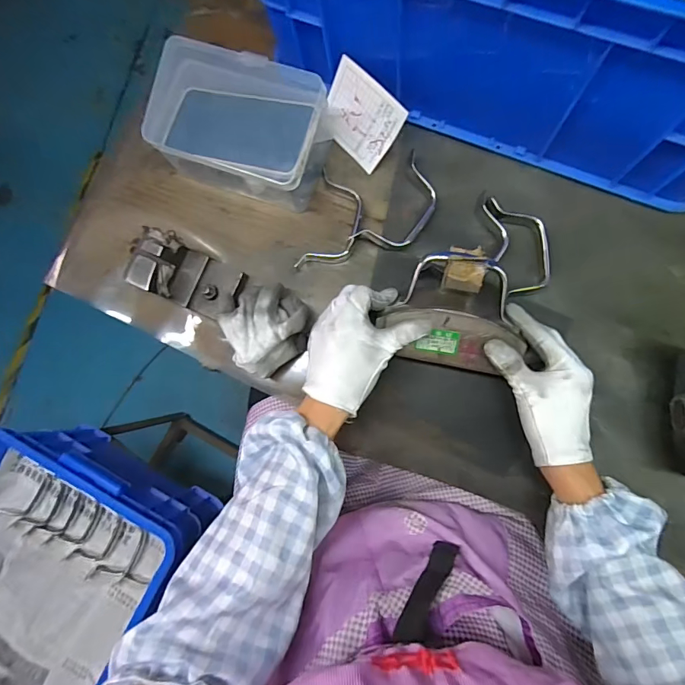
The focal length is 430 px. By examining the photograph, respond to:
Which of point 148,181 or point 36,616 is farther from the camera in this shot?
point 36,616

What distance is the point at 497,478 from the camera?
17.61 inches

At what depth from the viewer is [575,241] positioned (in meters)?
0.461

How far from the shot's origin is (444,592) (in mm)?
366

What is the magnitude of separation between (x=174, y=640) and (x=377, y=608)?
0.158 metres

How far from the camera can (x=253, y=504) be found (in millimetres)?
354

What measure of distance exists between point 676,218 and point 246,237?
468 mm

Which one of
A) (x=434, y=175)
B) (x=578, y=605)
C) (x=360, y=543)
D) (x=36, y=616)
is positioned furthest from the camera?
(x=36, y=616)

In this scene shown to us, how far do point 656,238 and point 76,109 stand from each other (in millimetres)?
2086

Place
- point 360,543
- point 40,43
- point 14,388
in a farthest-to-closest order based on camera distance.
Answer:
point 40,43, point 14,388, point 360,543

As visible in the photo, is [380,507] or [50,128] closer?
[380,507]

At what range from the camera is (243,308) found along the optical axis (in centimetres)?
43.4

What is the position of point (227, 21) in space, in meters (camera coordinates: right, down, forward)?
(-0.146, -0.408, 0.547)

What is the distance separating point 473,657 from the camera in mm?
275

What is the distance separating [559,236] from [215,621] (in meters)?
0.481

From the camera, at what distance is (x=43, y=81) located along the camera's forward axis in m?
1.652

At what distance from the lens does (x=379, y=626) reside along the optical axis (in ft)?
1.137

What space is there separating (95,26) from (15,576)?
191.0cm

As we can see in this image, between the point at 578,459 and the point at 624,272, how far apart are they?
22.5 cm

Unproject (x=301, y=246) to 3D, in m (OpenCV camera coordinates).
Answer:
(-0.048, -0.112, 0.502)

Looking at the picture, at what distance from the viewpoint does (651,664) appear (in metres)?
0.314

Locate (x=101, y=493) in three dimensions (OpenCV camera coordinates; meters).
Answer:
(-0.334, 0.210, 0.597)
